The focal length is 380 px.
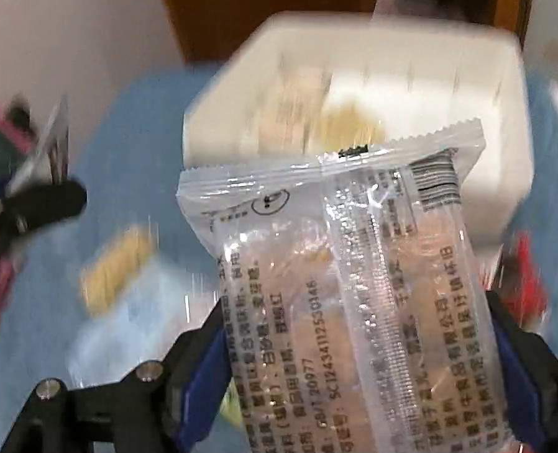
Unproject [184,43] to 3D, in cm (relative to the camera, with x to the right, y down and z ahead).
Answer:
(-47.5, -82.4, 158.3)

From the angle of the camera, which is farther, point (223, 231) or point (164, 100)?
point (164, 100)

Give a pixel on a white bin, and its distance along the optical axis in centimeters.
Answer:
(490, 89), 39.1 centimeters

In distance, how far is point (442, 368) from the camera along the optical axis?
8.6 cm

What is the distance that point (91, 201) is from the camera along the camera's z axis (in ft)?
1.484

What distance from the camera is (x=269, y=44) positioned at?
17.78 inches

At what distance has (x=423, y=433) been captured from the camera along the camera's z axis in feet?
0.274

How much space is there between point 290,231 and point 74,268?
38.1cm

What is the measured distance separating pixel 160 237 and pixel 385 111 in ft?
0.962

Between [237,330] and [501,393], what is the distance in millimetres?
73

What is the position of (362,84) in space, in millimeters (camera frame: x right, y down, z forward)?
(104, -184, 459)

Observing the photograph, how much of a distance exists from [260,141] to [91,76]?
106.3 cm

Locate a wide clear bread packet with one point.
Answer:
(352, 325)

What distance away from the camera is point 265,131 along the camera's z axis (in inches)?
17.03

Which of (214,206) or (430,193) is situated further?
(214,206)

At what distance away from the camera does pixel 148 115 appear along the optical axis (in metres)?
0.531

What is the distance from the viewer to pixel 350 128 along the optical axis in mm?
378

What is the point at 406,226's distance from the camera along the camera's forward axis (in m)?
0.097

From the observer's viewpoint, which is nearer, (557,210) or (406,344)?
(406,344)
